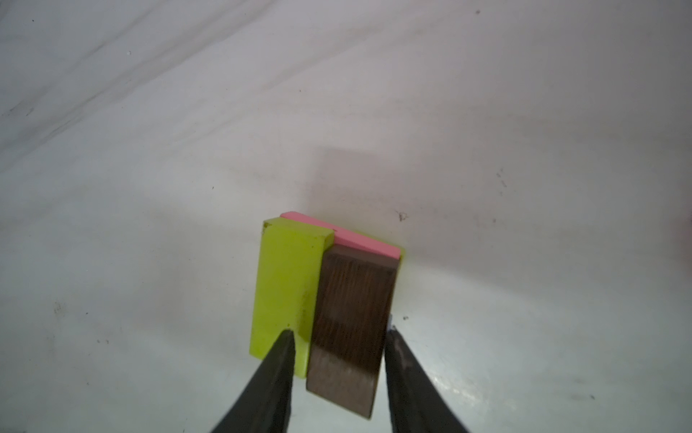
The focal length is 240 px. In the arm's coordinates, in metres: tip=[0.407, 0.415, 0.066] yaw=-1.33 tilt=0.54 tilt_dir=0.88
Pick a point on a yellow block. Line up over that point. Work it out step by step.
Yellow block: at (294, 245)
Going straight down, the gripper lands at: (338, 337)
Offset right in the image ≈ -0.019 m
Offset up in the image ≈ 0.035 m
Image right, in the arm's axes = (cos(yaw), sin(yaw)) = (cos(-1.33), sin(-1.33)) = (0.238, -0.971)
Image up, in the arm's axes = (-sin(yaw), cos(yaw)) = (0.971, 0.238)
Move = offset right · image right + offset up · image up = -0.019 · (0.238, -0.971) + 0.035 · (0.971, 0.238) = (0.029, 0.027) m
Goal = tip + move = (0.407, 0.415) + (0.029, 0.027) = (0.436, 0.442) m
Length of the move = √(0.029² + 0.027²) = 0.040 m
Already lined up (within 0.02 m)? 0.040 ≥ 0.02, so no
